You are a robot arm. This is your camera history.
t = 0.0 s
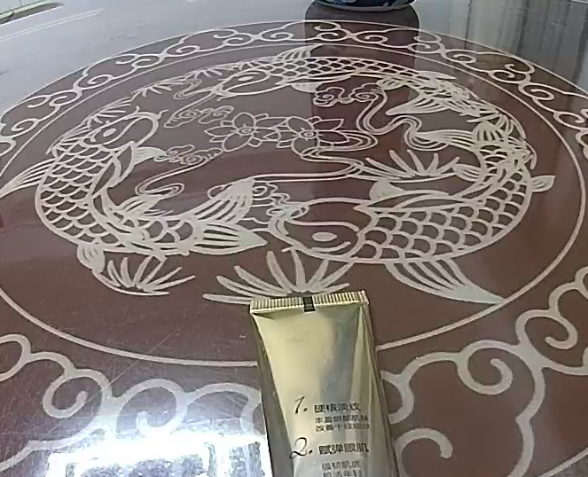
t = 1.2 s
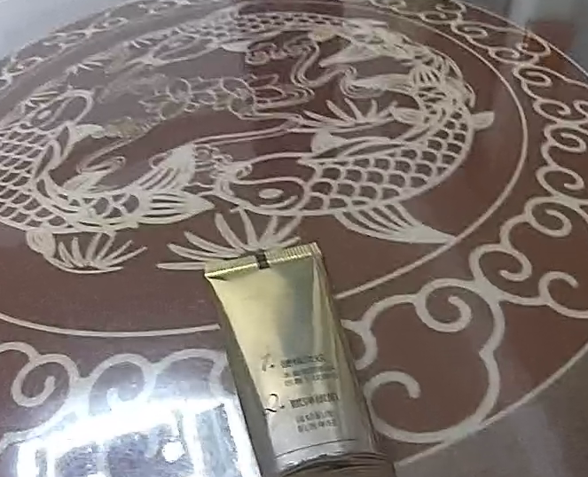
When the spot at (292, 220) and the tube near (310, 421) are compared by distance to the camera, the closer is the tube near (310, 421).
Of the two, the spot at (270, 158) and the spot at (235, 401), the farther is the spot at (270, 158).
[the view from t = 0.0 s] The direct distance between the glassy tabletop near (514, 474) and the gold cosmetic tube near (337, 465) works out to 1.8in.
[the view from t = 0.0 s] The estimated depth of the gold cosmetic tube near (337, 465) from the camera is 4.1in.
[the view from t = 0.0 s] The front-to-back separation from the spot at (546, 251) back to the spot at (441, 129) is 2.4in.
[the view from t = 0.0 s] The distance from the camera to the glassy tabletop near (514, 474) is 4.4in.
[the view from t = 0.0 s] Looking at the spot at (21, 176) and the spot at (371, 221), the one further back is the spot at (21, 176).
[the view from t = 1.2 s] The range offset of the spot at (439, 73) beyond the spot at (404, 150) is 1.7in.
